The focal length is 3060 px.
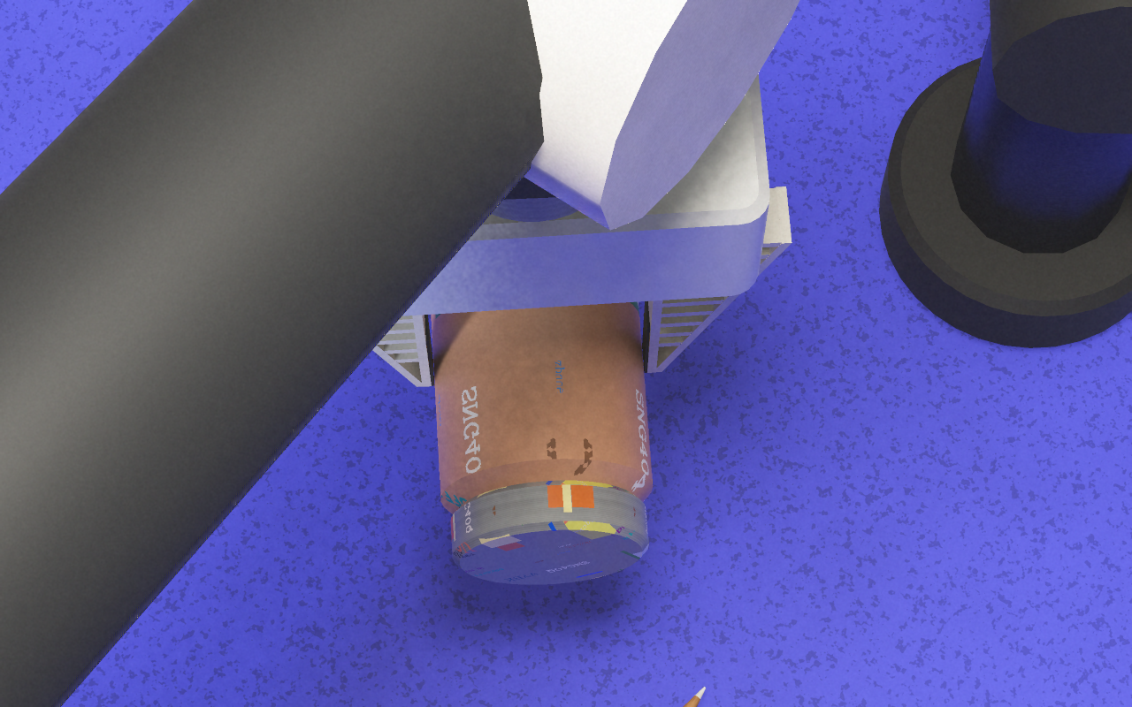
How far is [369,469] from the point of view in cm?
105.0

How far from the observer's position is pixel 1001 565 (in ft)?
3.413

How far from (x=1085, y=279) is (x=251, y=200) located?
525 millimetres

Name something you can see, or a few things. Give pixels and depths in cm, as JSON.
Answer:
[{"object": "jar", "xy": [543, 441], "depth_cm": 88.2}]

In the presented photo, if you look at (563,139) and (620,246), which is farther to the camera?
(620,246)

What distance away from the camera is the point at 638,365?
913mm

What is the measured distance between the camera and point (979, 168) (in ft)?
3.354

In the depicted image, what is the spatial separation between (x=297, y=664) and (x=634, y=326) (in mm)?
189

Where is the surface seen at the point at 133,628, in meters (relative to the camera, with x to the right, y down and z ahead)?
(-0.145, 0.092, 1.025)

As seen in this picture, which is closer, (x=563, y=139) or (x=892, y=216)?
(x=563, y=139)

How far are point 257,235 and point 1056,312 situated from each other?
1.705 ft

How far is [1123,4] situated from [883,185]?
0.217 meters

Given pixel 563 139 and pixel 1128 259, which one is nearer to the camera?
pixel 563 139

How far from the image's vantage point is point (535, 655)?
3.361ft

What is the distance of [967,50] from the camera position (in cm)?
112.0

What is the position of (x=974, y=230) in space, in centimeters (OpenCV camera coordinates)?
(14.0, -4.2, 105.2)

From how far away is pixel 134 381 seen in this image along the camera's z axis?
0.557 meters

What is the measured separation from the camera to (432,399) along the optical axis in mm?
1061
